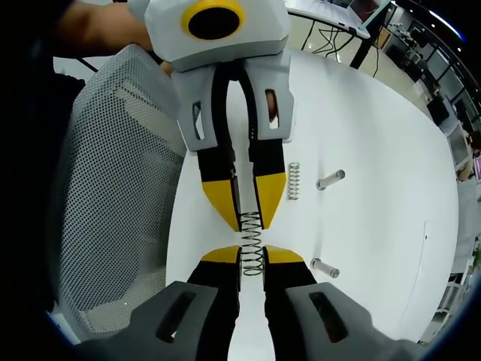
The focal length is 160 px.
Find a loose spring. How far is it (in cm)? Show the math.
Position in the image: (294, 180)
Edge pixels: (293, 162), (293, 200)
Size in the image = 200 - 162 = 38 px
Physical size ≈ 5.5 cm
Distance = focal length × physical size / size in the image = 160 × 5.5 / 38 = 23.2 cm
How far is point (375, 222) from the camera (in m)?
0.20
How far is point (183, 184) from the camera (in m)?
0.22
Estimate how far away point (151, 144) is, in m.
0.21
